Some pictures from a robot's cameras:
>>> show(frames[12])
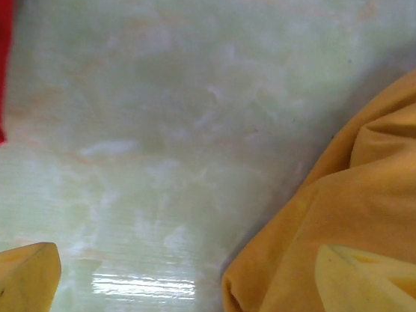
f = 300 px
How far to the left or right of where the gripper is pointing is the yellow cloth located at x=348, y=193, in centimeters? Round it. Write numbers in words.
eight centimetres to the right
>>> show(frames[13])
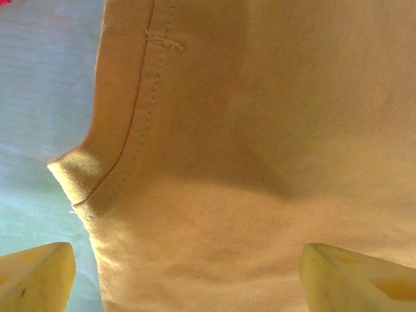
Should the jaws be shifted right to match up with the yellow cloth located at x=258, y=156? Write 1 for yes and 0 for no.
1
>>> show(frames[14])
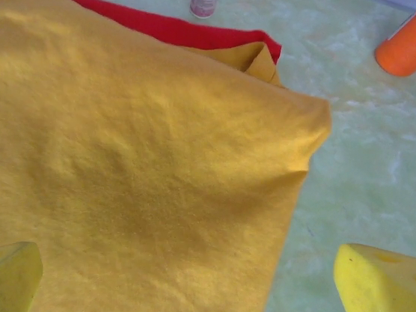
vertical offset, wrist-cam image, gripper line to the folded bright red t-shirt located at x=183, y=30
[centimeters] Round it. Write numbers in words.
four centimetres up
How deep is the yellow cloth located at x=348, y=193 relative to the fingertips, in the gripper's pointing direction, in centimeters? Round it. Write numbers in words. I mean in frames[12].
four centimetres
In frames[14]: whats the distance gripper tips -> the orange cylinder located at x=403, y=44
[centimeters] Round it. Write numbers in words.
thirty-seven centimetres
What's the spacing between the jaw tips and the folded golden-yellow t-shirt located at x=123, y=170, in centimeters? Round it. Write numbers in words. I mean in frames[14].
eight centimetres
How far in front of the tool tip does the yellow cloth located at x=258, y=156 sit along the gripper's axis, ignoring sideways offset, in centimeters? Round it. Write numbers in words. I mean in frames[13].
three centimetres
